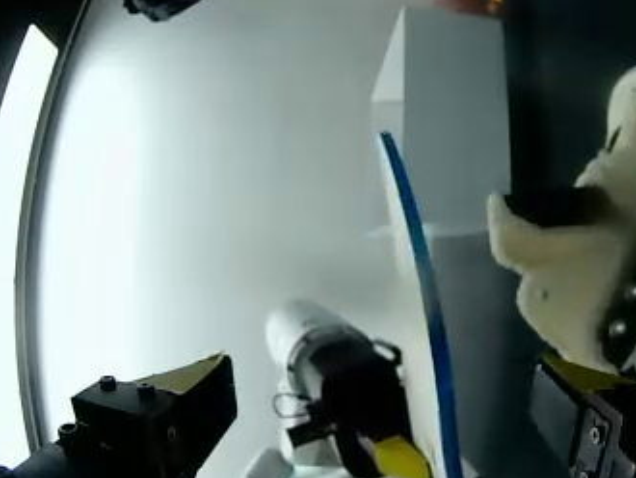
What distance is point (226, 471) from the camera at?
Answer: 63.6 inches.
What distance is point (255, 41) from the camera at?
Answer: 71.3 inches.
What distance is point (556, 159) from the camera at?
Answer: 13.8 inches.
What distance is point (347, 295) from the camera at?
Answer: 66.4 inches.
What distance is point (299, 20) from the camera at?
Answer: 71.5 inches.
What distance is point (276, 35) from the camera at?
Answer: 71.3 inches.
